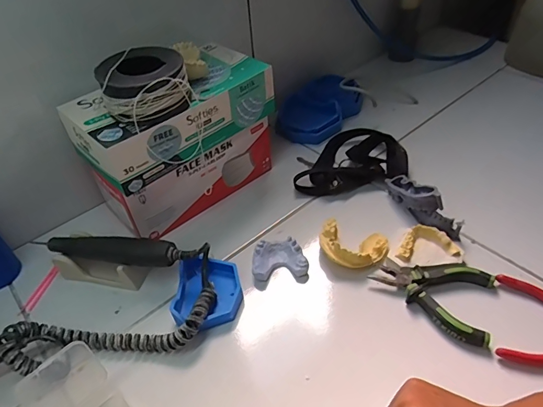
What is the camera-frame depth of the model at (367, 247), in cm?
43.9
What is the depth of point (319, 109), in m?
0.608
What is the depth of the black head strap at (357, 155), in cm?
55.2
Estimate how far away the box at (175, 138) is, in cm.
46.1
